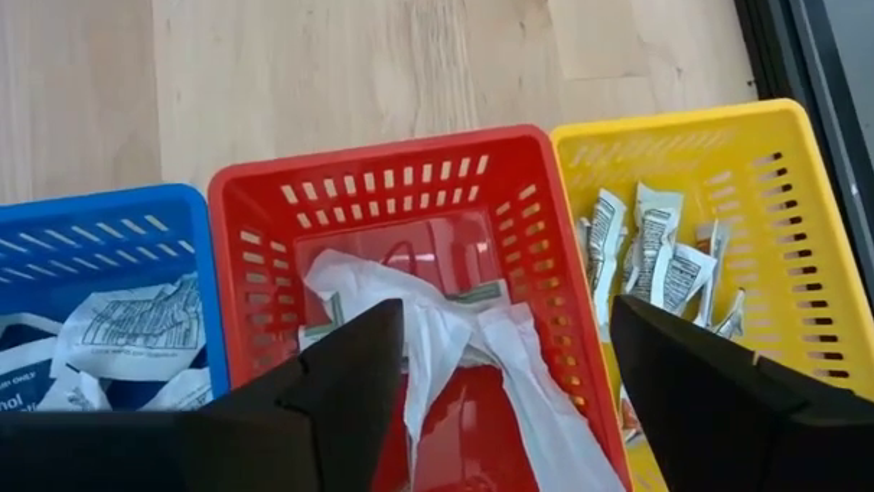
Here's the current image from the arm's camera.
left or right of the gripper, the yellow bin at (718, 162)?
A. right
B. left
A.
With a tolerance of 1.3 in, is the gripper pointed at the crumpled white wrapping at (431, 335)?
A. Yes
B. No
B.
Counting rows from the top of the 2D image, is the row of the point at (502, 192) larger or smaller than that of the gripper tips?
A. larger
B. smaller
B.
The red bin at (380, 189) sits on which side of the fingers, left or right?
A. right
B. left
B.
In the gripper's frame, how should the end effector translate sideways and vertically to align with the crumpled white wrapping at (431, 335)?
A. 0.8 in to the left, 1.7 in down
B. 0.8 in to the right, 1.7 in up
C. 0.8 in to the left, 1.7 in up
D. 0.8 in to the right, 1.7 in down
A.
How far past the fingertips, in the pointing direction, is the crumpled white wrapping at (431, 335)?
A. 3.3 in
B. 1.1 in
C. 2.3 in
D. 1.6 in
C.
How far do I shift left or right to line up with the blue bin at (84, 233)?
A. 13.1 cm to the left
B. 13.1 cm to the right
A.
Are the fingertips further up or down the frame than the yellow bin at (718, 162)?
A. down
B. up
A.
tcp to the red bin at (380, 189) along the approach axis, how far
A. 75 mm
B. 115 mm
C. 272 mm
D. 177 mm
A.
